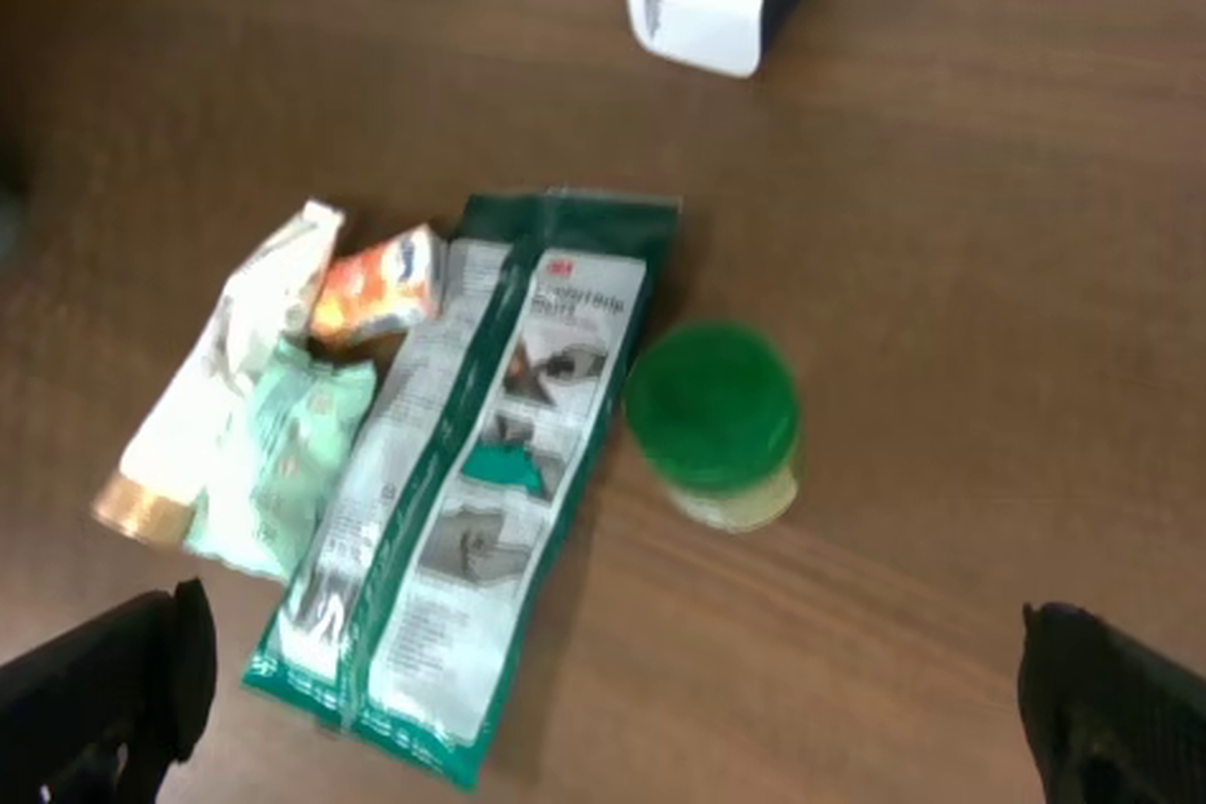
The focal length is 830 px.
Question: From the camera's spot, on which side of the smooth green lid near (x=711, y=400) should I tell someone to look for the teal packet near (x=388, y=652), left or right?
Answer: left

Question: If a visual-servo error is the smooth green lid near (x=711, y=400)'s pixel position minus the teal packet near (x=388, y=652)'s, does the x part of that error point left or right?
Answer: right

